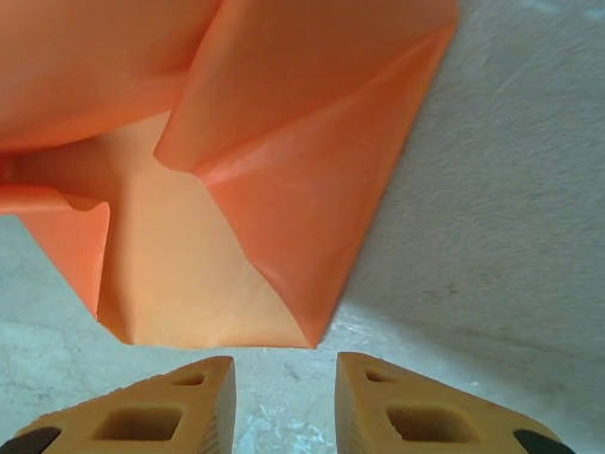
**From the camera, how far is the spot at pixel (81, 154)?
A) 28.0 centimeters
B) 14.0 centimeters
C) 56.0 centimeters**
B

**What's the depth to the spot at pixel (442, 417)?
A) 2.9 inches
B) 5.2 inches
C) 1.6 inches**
A

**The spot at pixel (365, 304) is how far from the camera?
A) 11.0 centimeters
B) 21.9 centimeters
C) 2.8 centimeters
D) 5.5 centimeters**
A

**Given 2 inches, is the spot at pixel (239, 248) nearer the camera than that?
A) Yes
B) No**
B

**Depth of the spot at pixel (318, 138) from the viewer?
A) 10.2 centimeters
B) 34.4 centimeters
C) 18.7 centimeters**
A

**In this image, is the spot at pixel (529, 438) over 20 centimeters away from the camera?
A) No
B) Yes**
A

